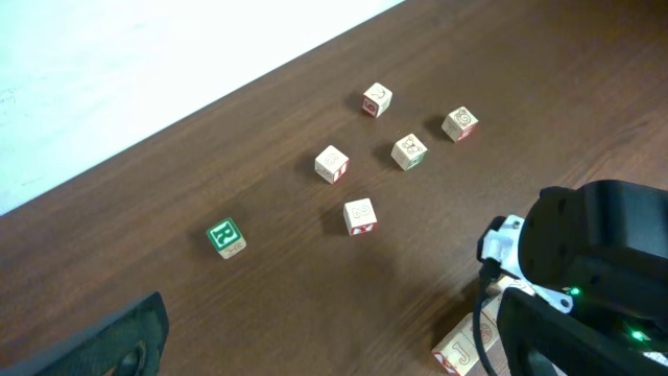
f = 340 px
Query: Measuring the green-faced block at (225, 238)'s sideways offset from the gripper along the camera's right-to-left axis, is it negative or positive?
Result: positive
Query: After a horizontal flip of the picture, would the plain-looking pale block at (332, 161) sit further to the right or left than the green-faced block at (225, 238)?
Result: left
